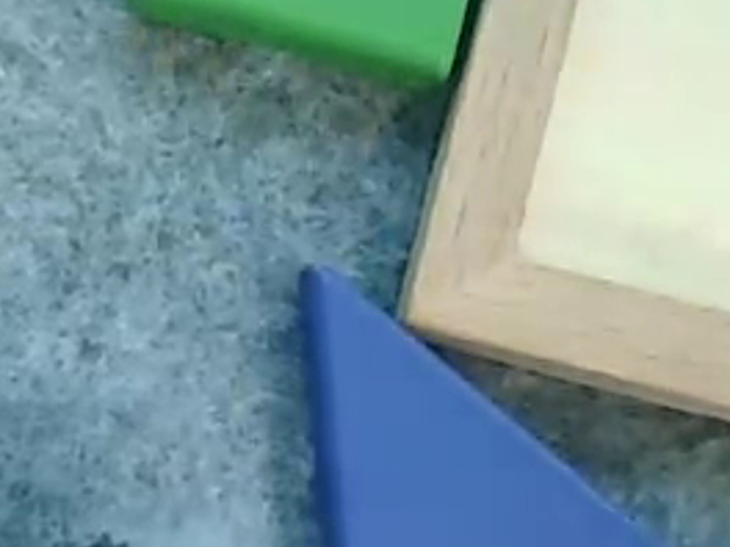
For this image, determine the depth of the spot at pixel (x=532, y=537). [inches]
approx. 5.0 inches

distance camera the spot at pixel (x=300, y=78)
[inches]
approx. 5.6 inches

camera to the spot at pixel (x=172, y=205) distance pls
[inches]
approx. 5.4 inches

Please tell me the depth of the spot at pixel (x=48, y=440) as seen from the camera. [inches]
approx. 5.1 inches

